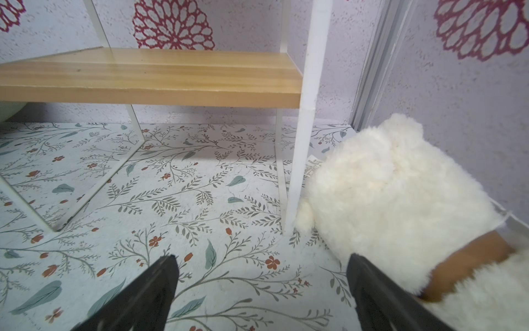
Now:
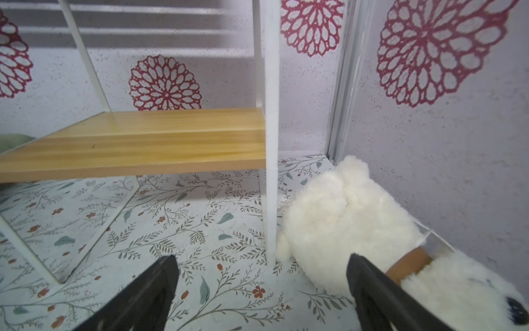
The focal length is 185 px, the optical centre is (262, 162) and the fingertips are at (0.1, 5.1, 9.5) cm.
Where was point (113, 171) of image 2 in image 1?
[98, 95]
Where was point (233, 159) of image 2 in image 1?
[254, 91]
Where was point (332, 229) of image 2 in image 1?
[374, 198]
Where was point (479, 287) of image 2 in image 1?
out of view
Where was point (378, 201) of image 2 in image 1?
[440, 169]
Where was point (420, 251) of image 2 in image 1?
[497, 237]
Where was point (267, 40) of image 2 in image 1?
out of view
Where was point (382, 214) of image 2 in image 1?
[445, 184]
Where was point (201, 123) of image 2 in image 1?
[214, 60]
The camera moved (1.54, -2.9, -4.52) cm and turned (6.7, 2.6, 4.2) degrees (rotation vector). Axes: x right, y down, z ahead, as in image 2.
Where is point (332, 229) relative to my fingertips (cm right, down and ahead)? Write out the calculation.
In image 1: (374, 198)
Lens distortion: small
Corrected for the turn = (374, 198) rotated by (-6.7, -2.6, -4.2) degrees = (369, 212)
Shift in x = 369 − 332 = 37 px
Pixels from centre = 369 − 262 = 107 px
Depth = (focal length × move right − pixels from centre × move ahead) ÷ shift = (185 × 1.54 − 107 × (-4.52)) ÷ 37 = (284.9 − (-483.64)) ÷ 37 = 768.54 ÷ 37 = 20.8 cm
Right of the camera ≈ 7.8 cm
Down from the camera ≈ 7.0 cm
From the fingertips = (right, down, depth) − fingertips = (7.8, 7.0, 20.8) − (0.1, 5.1, 9.5) = (7.7, 1.9, 11.3) cm
Would the fingertips close on that exact spot? no
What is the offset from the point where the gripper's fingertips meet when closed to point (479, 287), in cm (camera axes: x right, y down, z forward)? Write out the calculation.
In image 1: out of view, so can't triangulate
Depth ≈ 14.1 cm
Right of the camera ≈ 16.6 cm
Down from the camera ≈ 8.9 cm
From the fingertips = (right, down, depth) − fingertips = (16.6, 8.9, 14.1) − (0.1, 5.1, 9.5) = (16.5, 3.8, 4.6) cm
Would the fingertips close on that exact spot? no
